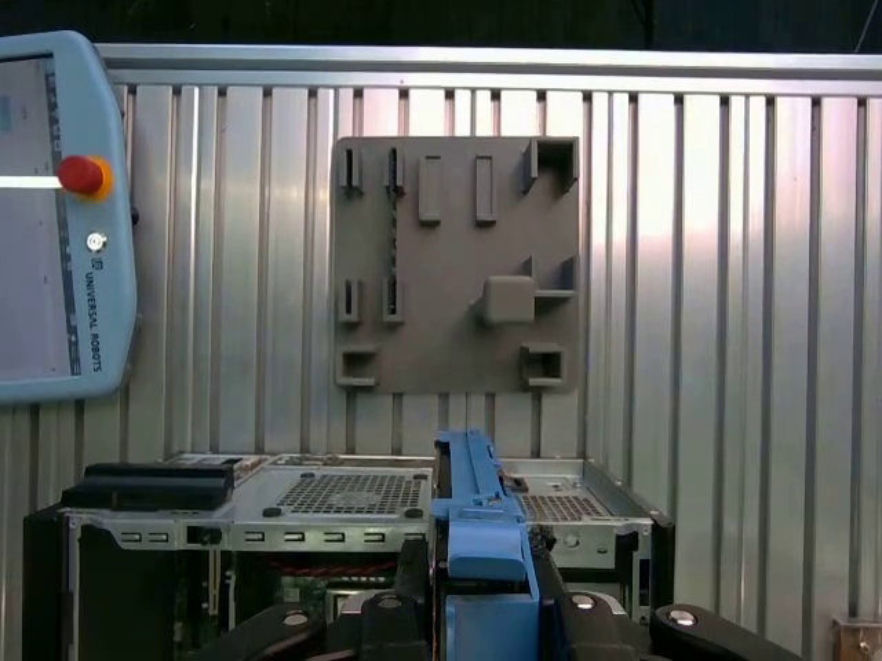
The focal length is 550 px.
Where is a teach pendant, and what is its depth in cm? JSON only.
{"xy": [55, 222], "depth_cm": 43.2}
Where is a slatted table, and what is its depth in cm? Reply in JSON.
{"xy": [717, 276], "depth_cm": 46.8}
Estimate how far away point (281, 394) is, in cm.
46.7
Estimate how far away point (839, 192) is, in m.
0.469
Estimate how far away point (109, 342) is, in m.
0.429
